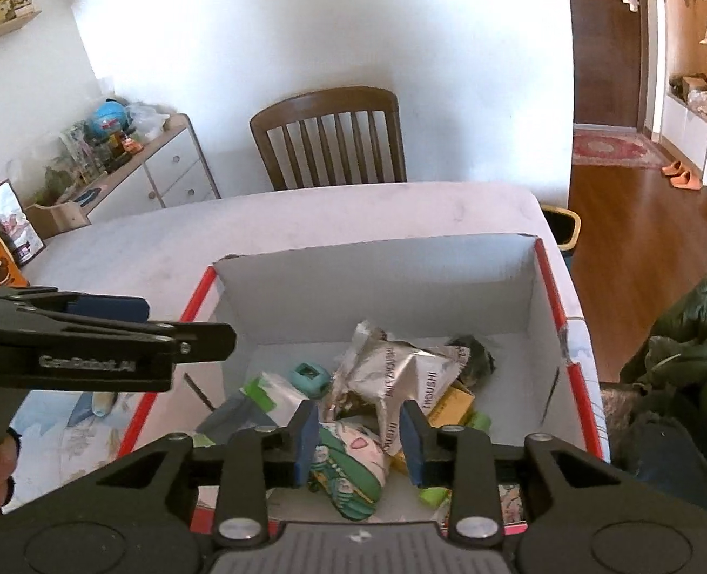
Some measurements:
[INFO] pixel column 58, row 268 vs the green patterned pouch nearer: The green patterned pouch.
